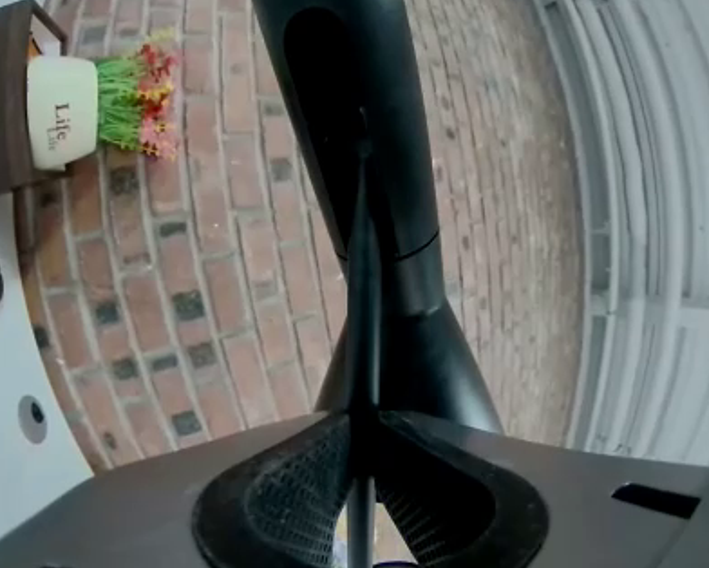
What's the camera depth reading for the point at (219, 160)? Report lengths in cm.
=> 35.2
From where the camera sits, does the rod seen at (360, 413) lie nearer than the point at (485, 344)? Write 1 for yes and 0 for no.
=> 1
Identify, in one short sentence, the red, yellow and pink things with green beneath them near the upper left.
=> They are flowers, possibly artificial.
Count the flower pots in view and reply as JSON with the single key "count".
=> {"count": 1}
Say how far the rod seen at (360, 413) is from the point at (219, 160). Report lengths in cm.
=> 39.1
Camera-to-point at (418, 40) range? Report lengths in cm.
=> 50.3
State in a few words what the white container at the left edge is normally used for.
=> Holding plants or flowers
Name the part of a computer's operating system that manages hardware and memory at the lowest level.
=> The kernel
